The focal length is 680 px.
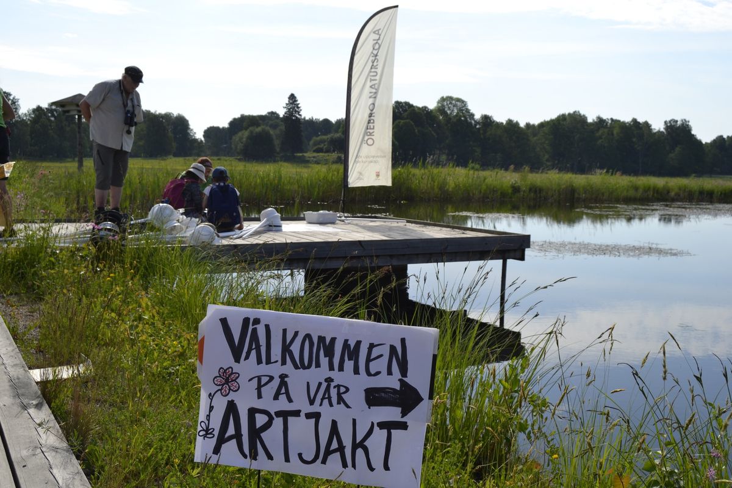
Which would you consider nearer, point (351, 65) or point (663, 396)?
point (663, 396)

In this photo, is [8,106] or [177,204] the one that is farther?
[177,204]

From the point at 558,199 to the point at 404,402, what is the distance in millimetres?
25220

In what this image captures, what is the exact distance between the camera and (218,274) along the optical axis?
218 inches

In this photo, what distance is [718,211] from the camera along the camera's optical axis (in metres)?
23.6

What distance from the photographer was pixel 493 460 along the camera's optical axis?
134 inches

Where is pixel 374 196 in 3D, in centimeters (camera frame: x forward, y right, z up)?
(1953, 24, 137)

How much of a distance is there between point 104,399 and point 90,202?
12.1m

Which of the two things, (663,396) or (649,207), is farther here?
(649,207)

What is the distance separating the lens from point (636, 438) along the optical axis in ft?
8.91

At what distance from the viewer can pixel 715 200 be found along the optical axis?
97.3 feet

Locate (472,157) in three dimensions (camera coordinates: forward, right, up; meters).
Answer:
(78.81, 12.33, 10.00)

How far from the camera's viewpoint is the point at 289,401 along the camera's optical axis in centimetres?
219

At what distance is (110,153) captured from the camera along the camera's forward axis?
7125 millimetres

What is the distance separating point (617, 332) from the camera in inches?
311

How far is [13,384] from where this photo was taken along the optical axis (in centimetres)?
303

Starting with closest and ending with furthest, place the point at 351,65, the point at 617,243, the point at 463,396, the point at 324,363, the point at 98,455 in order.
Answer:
1. the point at 324,363
2. the point at 98,455
3. the point at 463,396
4. the point at 351,65
5. the point at 617,243

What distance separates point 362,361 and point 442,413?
1.36 meters

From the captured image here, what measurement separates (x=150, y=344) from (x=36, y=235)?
281 centimetres

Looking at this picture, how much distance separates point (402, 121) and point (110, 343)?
216 feet

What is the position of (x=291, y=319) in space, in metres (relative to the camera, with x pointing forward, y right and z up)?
(2.22, -0.24, -0.25)

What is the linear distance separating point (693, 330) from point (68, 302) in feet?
22.4

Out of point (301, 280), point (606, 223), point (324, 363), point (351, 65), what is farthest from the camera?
point (606, 223)
